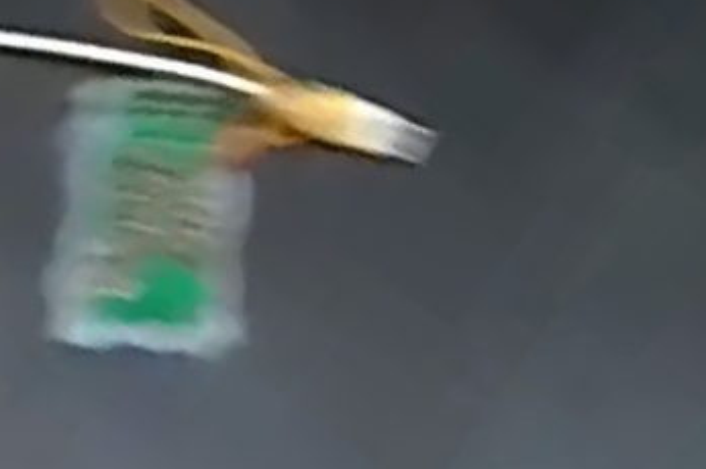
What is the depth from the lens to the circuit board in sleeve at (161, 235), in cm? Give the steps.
Opposite edges: (147, 81), (147, 352)
Real size across the view: about 8.6 cm
Size in the image = 352 - 81 = 271 px
Focal length: about 1490 px
Distance from the camera = focal length * real size / size in the image = 1490 * 8.6 / 271 = 47.3 cm
